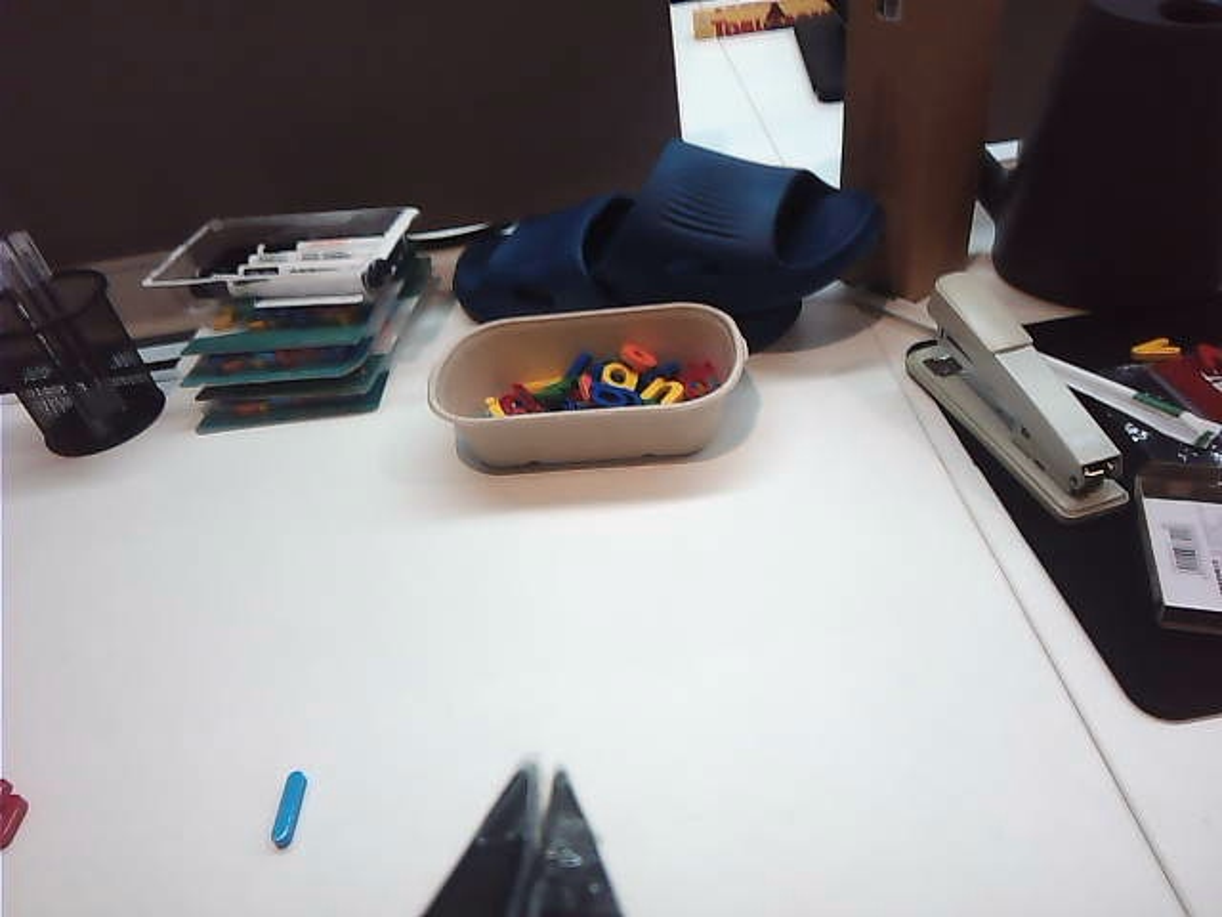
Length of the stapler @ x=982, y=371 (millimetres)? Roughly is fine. Approx. 152 millimetres
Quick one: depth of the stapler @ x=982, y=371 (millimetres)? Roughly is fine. Approx. 483 millimetres
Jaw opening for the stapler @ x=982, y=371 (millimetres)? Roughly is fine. Approx. 53 millimetres
